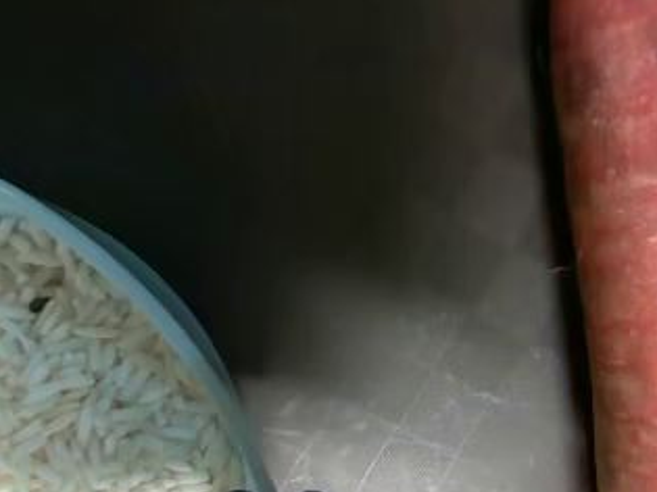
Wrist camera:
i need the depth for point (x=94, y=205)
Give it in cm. 10.7 cm.
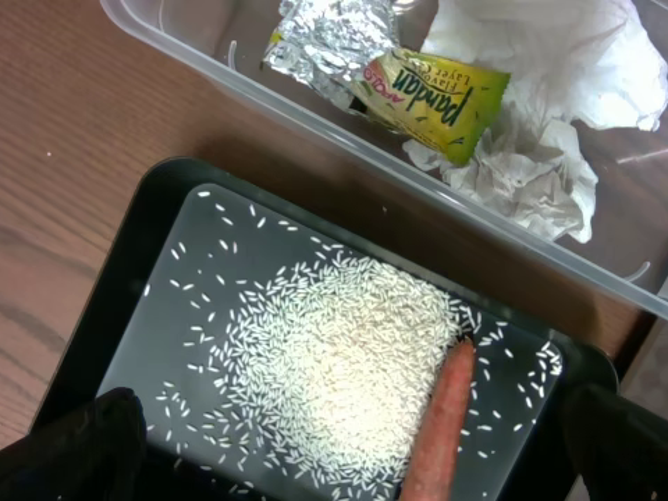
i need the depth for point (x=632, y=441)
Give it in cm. 7.3 cm.
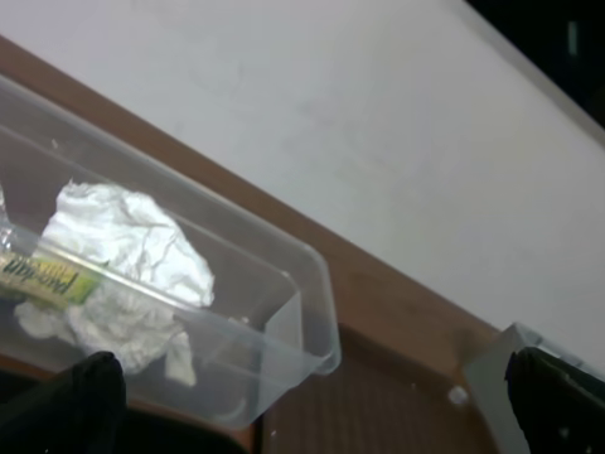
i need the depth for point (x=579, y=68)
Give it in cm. 56.4 cm.
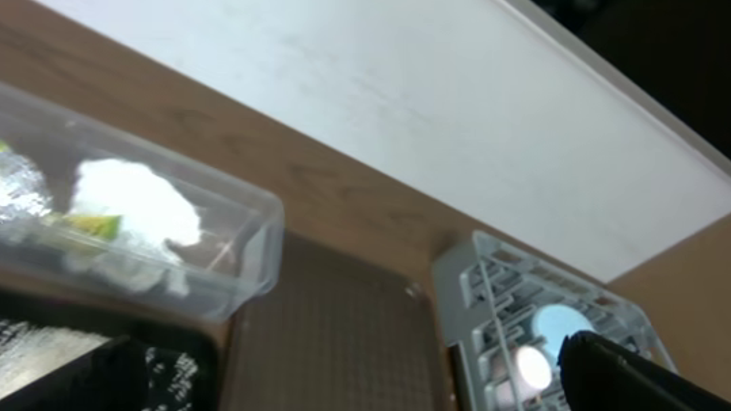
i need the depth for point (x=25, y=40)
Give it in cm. 56.2 cm.
